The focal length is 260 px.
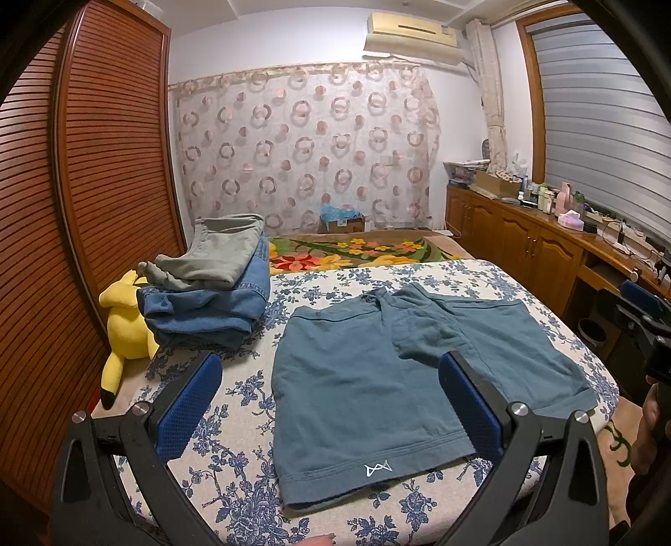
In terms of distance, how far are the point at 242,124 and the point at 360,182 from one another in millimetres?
1079

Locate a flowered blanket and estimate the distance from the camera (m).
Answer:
[361,252], 1.294 m

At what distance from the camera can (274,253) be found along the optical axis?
130.1 centimetres

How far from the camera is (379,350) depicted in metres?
0.310

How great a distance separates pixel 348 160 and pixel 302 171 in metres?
0.374

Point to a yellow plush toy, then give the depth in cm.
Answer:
[122,332], 48.7 cm

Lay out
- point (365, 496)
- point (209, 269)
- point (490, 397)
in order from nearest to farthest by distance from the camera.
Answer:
point (490, 397), point (365, 496), point (209, 269)

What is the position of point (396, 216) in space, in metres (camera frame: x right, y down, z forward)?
(0.585, -0.566, 2.137)

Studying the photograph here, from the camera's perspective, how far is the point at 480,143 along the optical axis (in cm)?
185.8

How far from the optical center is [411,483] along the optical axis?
0.164m

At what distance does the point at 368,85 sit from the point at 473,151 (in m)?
1.111

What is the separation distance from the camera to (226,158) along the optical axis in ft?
5.938

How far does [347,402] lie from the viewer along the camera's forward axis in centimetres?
24.6

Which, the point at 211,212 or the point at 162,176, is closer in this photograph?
the point at 162,176

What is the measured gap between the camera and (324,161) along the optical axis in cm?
191.2

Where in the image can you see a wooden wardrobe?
(63, 210)

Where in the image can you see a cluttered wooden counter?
(545, 235)

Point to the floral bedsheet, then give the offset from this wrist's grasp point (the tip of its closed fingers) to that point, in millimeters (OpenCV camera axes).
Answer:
[248,420], offset (-83, 107, 101)

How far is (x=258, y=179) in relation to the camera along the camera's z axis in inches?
75.68

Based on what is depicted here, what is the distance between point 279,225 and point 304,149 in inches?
26.08

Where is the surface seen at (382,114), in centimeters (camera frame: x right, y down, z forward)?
(43.5, -136.0, 175.3)

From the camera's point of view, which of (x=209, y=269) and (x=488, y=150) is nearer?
(x=209, y=269)
